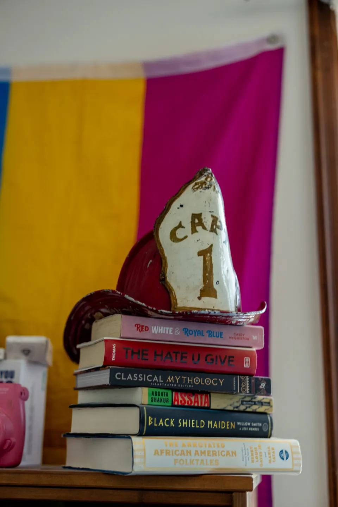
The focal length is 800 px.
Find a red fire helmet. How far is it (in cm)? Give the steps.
Pixel: (139, 299)
Endpoints: (74, 307), (264, 302)
Apparent size = sqrt((264 - 74)^2 + (307 - 302)^2) = 190 px
Physical size ≈ 27.5 cm
Depth = focal length * physical size / apparent size = 800 * 27.5 / 190 = 115.8 cm
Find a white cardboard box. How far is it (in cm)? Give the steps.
Pixel: (30, 348)
Endpoints: (6, 345), (52, 353)
Apparent size = sqrt((52 - 6)^2 + (353 - 345)^2) = 47 px
Physical size ≈ 7.6 cm
Depth = focal length * physical size / apparent size = 800 * 7.6 / 47 = 129.4 cm
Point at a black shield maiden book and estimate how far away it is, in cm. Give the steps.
Pixel: (166, 421)
Endpoints: (72, 418), (271, 424)
Apparent size = sqrt((271 - 72)^2 + (424 - 418)^2) = 199 px
Physical size ≈ 26.9 cm
Depth = focal length * physical size / apparent size = 800 * 26.9 / 199 = 108.1 cm
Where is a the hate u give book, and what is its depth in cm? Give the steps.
Pixel: (167, 356)
Endpoints: (80, 351), (255, 360)
Apparent size = sqrt((255 - 80)^2 + (360 - 351)^2) = 175 px
Physical size ≈ 24.4 cm
Depth = focal length * physical size / apparent size = 800 * 24.4 / 175 = 111.5 cm
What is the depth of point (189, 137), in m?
1.549
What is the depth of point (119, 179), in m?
1.546
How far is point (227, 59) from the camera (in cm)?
158.1
